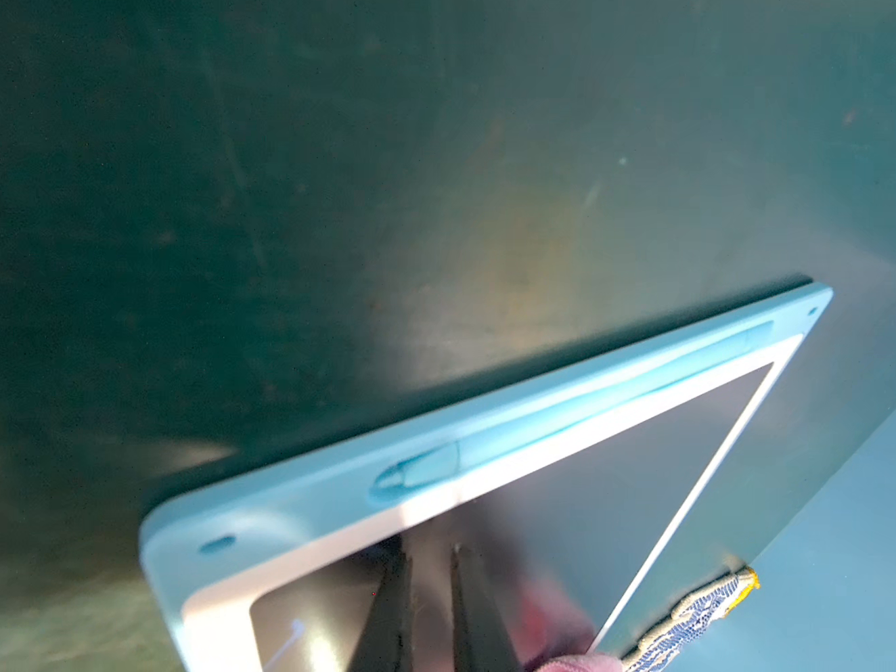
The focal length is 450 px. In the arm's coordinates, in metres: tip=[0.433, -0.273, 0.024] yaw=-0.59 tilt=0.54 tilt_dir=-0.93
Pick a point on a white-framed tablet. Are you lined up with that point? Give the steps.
White-framed tablet: pixel (578, 459)
Spot straight below the gripper: (434, 536)
Error right in the image ≈ 0.040 m
Error up in the image ≈ -0.004 m
Image right, in the arm's axes = (cos(yaw), sin(yaw)) = (cos(-0.59), sin(-0.59)) = (0.831, -0.556)
Image up, in the arm's axes = (-sin(yaw), cos(yaw)) = (0.556, 0.831)
Move = error right * image right + error up * image up = 0.040 * (0.831, -0.556) + (-0.004) * (0.556, 0.831) = (0.031, -0.026) m
New position = tip + move = (0.433, -0.273) + (0.031, -0.026) = (0.464, -0.299) m
Distance to move = sqrt(0.031^2 + (-0.026)^2) = 0.040 m
Lined up (within 0.02 m)? 0.040 >= 0.02, so no
